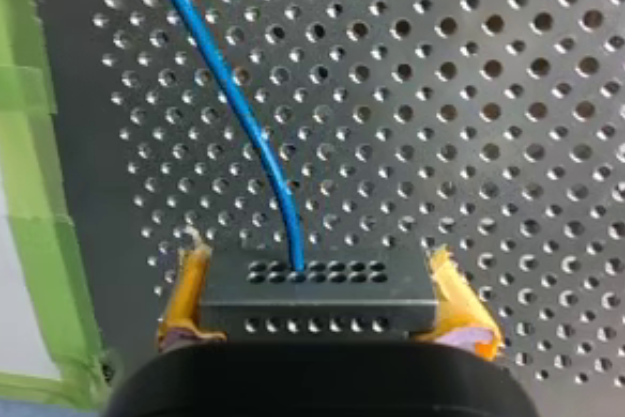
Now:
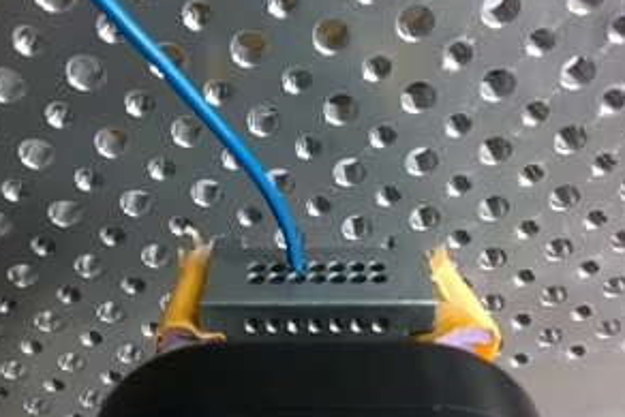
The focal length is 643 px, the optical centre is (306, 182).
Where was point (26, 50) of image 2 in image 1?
[381, 137]
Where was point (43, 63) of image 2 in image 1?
[387, 144]
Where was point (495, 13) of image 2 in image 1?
[624, 154]
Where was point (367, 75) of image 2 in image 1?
[549, 175]
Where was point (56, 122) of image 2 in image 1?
[382, 174]
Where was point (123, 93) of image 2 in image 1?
[420, 164]
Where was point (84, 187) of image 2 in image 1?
[384, 210]
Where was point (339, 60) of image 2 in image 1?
[535, 165]
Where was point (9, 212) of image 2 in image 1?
[341, 217]
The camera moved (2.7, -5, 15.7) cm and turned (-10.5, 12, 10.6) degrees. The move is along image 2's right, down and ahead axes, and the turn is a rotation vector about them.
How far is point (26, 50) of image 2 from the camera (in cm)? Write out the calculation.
Same point in image 1: (381, 137)
Lens distortion: small
Corrected for the turn = (381, 137) rotated by (10.5, -12, -10.6) degrees = (225, 15)
Shift in x = 225 - 26 = 199 px
Pixels from centre = 225 - 306 = -81 px
Depth = (focal length × move right - pixels from centre × move ahead) / shift = (643 × 2.7 - (-81) × 15.7) / 199 = (1736.1 - (-1271.7)) / 199 = 3007.8 / 199 = 15.1 cm
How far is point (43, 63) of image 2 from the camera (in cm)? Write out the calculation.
Same point in image 1: (387, 144)
Lens distortion: small
Corrected for the turn = (387, 144) rotated by (10.5, -12, -10.6) degrees = (233, 21)
Shift in x = 233 - 43 = 190 px
Pixels from centre = 233 - 306 = -73 px
Depth = (focal length × move right - pixels from centre × move ahead) / shift = (643 × 2.7 - (-73) × 15.7) / 190 = (1736.1 - (-1146.1)) / 190 = 2882.2 / 190 = 15.2 cm
